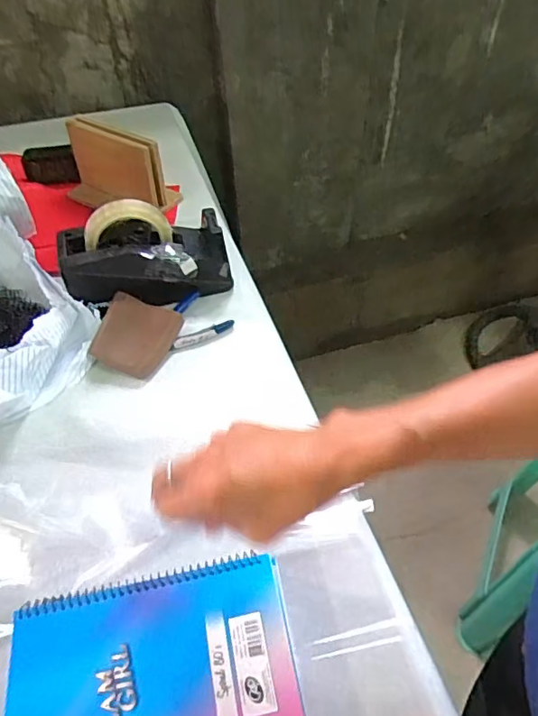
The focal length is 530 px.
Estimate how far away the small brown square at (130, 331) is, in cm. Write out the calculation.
Endpoints: (157, 306), (126, 375)
Actual size ≈ 9.0 cm
Apparent size = √((157 - 126)² + (375 - 306)²) = 76 px
Depth = focal length · actual size / apparent size = 530 · 9.0 / 76 = 62.8 cm
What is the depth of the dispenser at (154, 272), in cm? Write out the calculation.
Endpoints: (60, 276), (226, 250)
Actual size ≈ 21.0 cm
Apparent size = √((226 - 60)² + (276 - 250)²) = 168 px
Depth = focal length · actual size / apparent size = 530 · 21.0 / 168 = 66.2 cm
